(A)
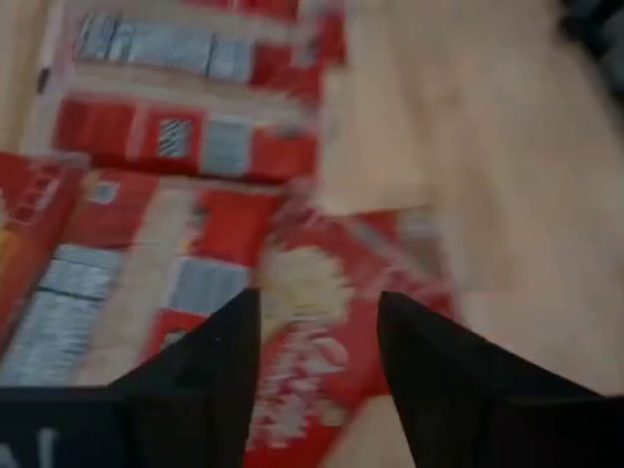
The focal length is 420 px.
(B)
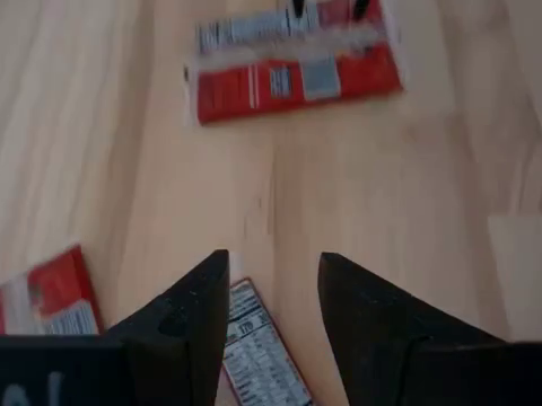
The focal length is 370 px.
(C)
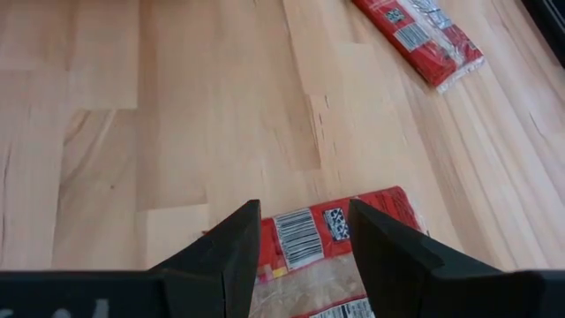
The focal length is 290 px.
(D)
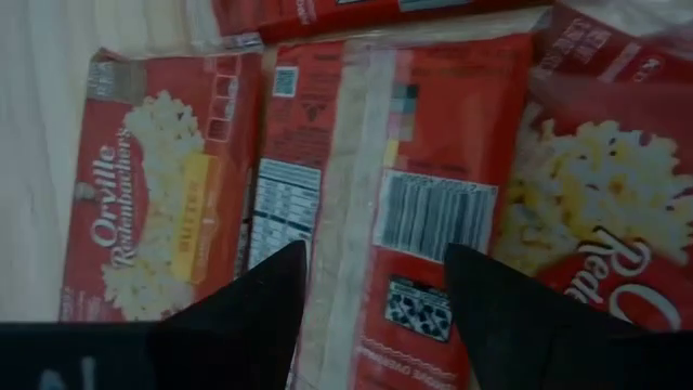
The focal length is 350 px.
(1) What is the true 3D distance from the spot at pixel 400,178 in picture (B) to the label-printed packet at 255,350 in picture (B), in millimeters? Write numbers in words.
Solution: One hundred fifty-one millimetres.
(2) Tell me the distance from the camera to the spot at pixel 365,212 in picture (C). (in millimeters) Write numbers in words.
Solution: Ninety-one millimetres.
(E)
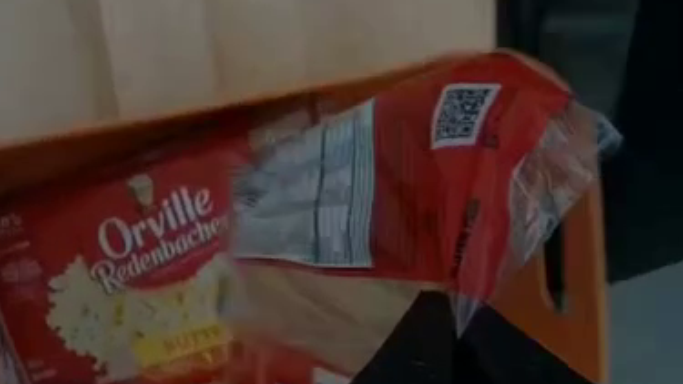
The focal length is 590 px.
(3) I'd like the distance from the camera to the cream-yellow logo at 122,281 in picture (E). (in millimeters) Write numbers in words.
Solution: Two hundred fifty-nine millimetres.
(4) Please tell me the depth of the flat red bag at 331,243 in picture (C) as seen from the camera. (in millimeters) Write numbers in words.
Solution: One hundred ninety-five millimetres.
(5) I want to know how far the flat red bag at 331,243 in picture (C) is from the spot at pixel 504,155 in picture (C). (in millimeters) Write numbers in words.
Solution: Two hundred thirty-one millimetres.
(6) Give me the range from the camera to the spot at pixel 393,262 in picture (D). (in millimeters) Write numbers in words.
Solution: One hundred twenty-seven millimetres.
